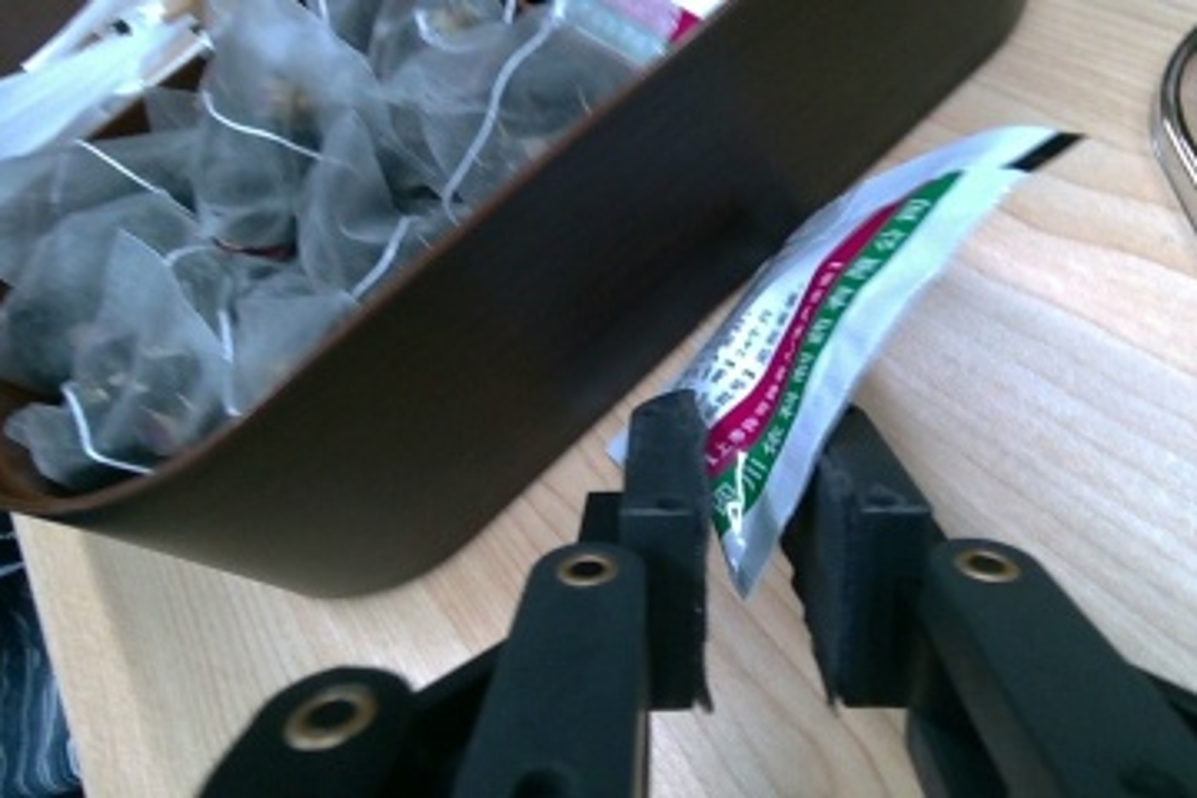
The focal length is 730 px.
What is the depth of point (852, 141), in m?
0.159
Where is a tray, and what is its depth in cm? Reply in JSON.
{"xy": [527, 350], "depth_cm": 13.0}
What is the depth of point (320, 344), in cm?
10.3
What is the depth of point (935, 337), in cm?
14.8
